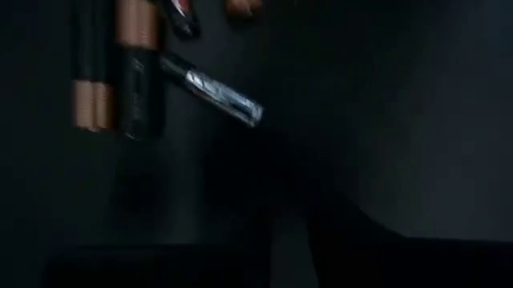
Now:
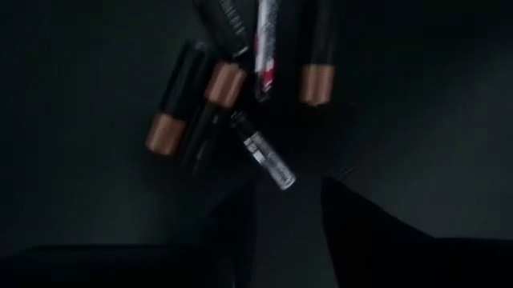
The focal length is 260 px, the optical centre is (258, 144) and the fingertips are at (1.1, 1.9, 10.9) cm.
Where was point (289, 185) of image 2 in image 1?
[257, 119]
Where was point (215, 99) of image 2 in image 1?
[130, 42]
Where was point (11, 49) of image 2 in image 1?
out of view
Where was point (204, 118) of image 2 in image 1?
[128, 70]
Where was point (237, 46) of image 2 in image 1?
out of view
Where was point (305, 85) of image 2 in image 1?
out of view
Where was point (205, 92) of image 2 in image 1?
[116, 39]
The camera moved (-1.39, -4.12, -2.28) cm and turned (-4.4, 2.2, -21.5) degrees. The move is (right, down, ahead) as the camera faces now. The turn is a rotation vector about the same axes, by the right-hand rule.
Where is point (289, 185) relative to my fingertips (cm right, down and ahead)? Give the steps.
In image 1: (257, 119)
Lens distortion: small
Without the rotation = (257, 119) rotated by (4.4, -2.2, 21.5) degrees = (260, 99)
Shift in y = 99 − 185 = -86 px
Pixels from centre = 99 − 144 = -45 px
Depth = (focal length × move down − pixels from centre × move ahead) ÷ shift = (260 × (-4.12) − (-45) × (-2.28)) ÷ (-86) = (-1071.2 − 102.6) ÷ (-86) = -1173.8 ÷ (-86) = 13.6 cm
Right of the camera = (x − centre x) × depth ÷ focal length = (289 − 258) × 13.6 ÷ 260 = 1.6 cm
Down from the camera = (y − centre y) × depth ÷ focal length = (185 − 144) × 13.6 ÷ 260 = 2.1 cm
From the fingertips = (right, down, depth) − fingertips = (1.6, 2.1, 13.6) − (1.1, 1.9, 10.9) = (0.5, 0.2, 2.7) cm
Between the fingers? no
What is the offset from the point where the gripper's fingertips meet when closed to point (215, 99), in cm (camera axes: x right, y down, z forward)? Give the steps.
In image 1: (130, 42)
Lens distortion: small
Without the rotation = (130, 42) rotated by (4.4, -2.2, 21.5) degrees = (165, -28)
Shift in y = -28 − 99 = -127 px
Pixels from centre = -28 − 144 = -172 px
Depth = (focal length × move down − pixels from centre × move ahead) ÷ shift = (260 × (-4.12) − (-172) × (-2.28)) ÷ (-127) = (-1071.2 − 392.16) ÷ (-127) = -1463.36 ÷ (-127) = 11.5 cm
Right of the camera = (x − centre x) × depth ÷ focal length = (215 − 258) × 11.5 ÷ 260 = -1.9 cm
Down from the camera = (y − centre y) × depth ÷ focal length = (99 − 144) × 11.5 ÷ 260 = -2.0 cm
From the fingertips = (right, down, depth) − fingertips = (-1.9, -2.0, 11.5) − (1.1, 1.9, 10.9) = (-3.0, -3.9, 0.6) cm
Between the fingers? no
